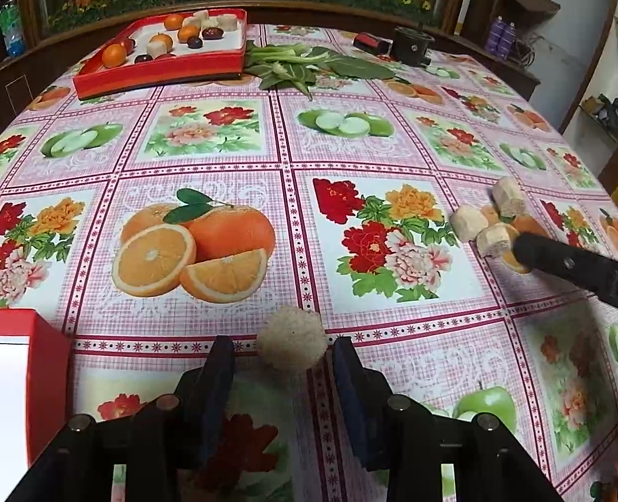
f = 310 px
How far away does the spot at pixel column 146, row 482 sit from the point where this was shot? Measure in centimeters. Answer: approximately 4.4 cm
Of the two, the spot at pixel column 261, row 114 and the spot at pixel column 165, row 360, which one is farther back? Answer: the spot at pixel column 261, row 114
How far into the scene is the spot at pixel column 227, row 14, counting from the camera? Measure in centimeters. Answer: approximately 37.7 cm
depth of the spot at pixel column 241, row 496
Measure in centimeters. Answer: approximately 8.7 cm
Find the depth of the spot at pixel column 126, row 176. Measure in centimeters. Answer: approximately 17.9 cm
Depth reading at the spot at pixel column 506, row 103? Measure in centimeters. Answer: approximately 40.2 cm
